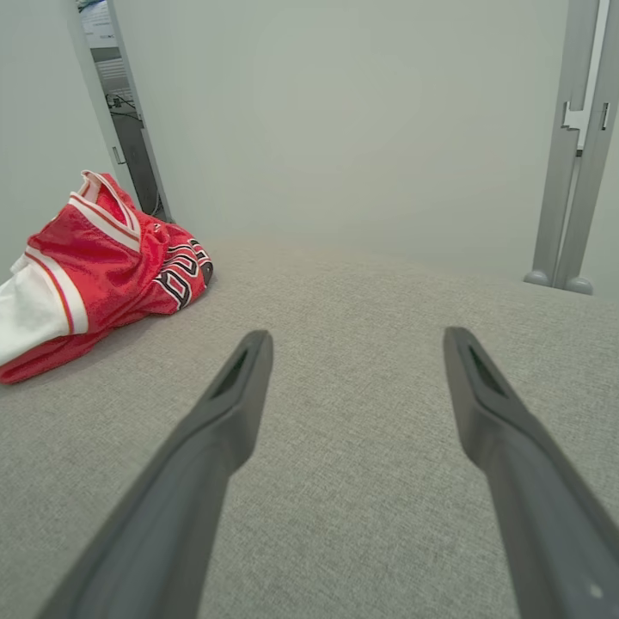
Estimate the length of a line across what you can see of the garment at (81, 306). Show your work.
Real span ≈ 21.2 cm
Edge pixels: (21, 380), (155, 218)
Span in the image = sqrt((155 - 21)^2 + (380 - 218)^2) = 210 px
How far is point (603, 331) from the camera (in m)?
0.336
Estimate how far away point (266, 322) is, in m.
0.383
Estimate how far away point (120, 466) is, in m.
0.264
